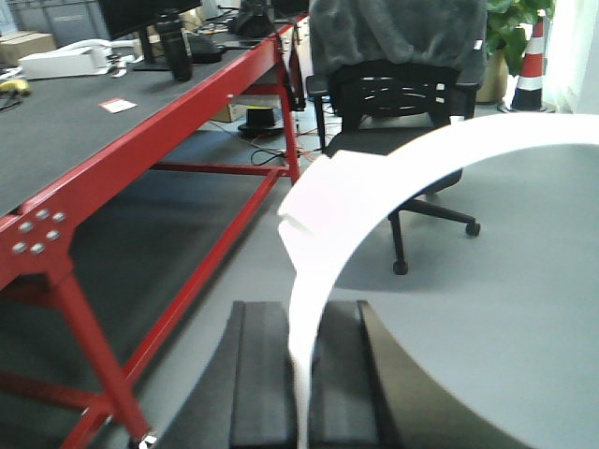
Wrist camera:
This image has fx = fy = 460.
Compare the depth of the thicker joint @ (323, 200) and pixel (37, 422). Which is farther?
Pixel (37, 422)
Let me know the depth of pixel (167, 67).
About 160 cm
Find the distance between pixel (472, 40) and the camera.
About 161 cm
